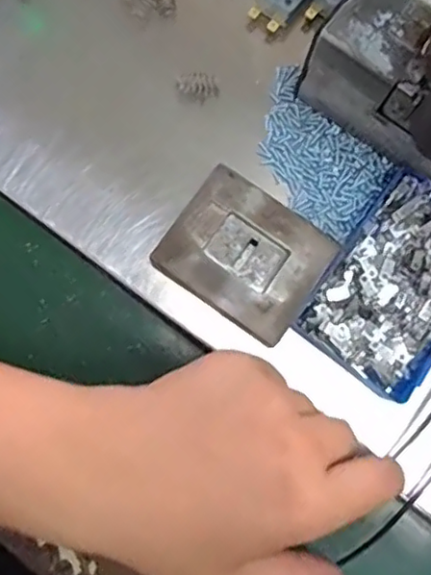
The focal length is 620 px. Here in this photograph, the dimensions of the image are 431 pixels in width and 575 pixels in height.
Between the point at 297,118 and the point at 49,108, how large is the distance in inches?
5.83

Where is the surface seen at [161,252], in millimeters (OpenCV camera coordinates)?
(-28, -19, 322)

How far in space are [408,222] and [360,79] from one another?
3.45 inches

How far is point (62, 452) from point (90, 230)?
5.24 inches

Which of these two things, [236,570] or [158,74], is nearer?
[236,570]

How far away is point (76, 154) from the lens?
355 millimetres

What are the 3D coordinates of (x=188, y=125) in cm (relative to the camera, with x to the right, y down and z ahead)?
(-1.6, -9.7, 35.9)

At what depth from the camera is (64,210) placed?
35.2cm

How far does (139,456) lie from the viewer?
26.0cm

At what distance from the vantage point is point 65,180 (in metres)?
0.353

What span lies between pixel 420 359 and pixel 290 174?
0.402ft

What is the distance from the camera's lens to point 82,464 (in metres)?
0.258

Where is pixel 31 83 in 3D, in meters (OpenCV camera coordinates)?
(-0.111, -0.122, 0.358)

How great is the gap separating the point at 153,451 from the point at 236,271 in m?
0.106

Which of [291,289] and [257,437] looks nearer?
[257,437]

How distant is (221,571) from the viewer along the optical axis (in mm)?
274

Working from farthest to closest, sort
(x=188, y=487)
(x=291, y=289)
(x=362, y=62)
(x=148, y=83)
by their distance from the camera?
(x=148, y=83) > (x=291, y=289) > (x=362, y=62) > (x=188, y=487)

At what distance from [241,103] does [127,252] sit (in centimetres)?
11.4

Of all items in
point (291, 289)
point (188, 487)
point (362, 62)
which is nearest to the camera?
point (188, 487)

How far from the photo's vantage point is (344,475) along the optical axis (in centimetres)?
27.1

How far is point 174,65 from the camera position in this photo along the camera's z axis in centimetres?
36.4

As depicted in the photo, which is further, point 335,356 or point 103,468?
point 335,356

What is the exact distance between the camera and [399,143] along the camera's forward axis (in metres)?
0.330
